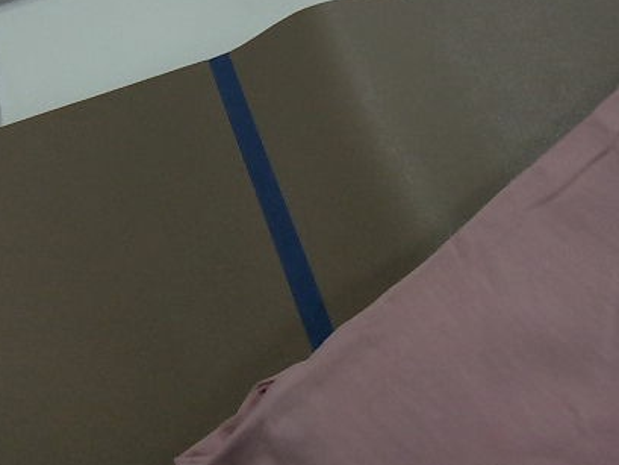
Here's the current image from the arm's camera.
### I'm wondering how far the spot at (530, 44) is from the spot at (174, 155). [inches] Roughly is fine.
About 6 inches apart.

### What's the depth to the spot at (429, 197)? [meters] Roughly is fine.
0.28 meters, roughly.

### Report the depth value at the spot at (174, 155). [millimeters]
Roughly 302 millimeters.

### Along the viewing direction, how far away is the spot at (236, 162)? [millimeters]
The depth is 298 millimeters.

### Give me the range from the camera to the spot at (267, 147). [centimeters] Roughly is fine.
It's roughly 30 centimeters from the lens.

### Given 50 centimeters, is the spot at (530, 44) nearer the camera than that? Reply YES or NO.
YES

